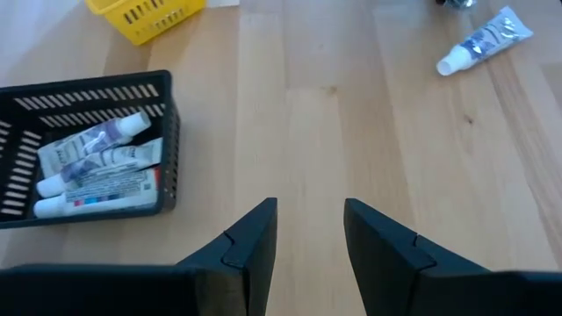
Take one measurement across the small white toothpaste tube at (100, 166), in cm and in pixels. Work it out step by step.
Actual size: about 2.2 cm
Opposite edges: (96, 153), (104, 178)
Size in the image = sqrt((104 - 96)^2 + (178 - 153)^2) = 26 px
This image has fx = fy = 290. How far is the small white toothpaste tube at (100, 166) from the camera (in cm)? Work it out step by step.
Depth = focal length * actual size / size in the image = 290 * 2.2 / 26 = 24.5 cm
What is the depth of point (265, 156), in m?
0.24
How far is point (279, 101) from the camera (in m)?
0.26
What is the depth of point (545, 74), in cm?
25.5
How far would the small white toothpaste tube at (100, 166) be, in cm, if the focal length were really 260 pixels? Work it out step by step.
Depth = focal length * actual size / size in the image = 260 * 2.2 / 26 = 22.0 cm
